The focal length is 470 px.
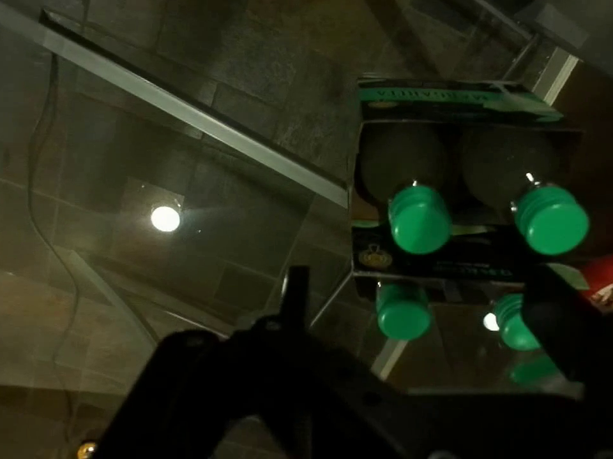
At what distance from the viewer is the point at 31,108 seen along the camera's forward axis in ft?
1.25

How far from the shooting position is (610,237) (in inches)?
15.37

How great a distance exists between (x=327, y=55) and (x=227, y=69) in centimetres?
23.2

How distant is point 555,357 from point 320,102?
1.03 meters

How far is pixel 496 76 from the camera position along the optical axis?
103.8 centimetres

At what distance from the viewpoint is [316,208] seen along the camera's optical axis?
1.328 feet

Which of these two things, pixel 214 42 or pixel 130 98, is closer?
pixel 130 98

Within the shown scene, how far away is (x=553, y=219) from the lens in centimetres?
19.0

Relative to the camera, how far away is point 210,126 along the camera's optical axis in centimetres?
37.0

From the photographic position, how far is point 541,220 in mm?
191

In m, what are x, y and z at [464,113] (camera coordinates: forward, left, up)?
(0.241, -0.083, 0.061)

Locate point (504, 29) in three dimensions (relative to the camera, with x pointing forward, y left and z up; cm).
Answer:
(99.1, -42.8, 43.4)

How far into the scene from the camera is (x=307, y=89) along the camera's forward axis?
1.09 m

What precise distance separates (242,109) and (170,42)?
0.21 m

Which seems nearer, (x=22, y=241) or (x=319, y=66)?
(x=22, y=241)

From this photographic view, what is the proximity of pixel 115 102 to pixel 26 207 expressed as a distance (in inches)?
5.57

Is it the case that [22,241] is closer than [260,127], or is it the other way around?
[22,241]
